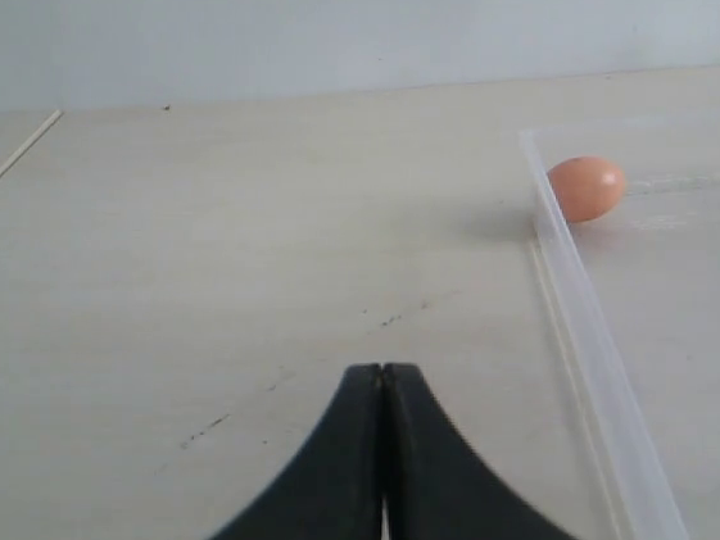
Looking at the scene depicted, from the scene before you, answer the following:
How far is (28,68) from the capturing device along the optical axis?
0.573m

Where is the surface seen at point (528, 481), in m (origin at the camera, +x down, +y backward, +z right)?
(0.084, -0.255, 0.067)

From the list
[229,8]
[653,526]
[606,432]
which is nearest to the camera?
[653,526]

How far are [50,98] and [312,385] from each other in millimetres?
444

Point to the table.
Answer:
(225, 285)

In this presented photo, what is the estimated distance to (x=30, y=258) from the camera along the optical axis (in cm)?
41.3

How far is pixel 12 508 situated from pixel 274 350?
127 mm

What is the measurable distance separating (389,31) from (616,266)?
297 mm

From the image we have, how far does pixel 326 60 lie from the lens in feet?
1.811

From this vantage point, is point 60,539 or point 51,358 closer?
point 60,539

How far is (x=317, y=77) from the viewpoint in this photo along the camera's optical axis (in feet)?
1.849

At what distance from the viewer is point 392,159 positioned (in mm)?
469

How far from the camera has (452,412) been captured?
285mm

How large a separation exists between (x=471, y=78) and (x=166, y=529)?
0.443 metres

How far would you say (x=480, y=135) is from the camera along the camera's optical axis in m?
0.486

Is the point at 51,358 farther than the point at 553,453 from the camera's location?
Yes

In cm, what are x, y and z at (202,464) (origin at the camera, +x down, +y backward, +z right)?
(8.3, -27.8, -6.7)

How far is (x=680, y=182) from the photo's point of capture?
1.321 feet
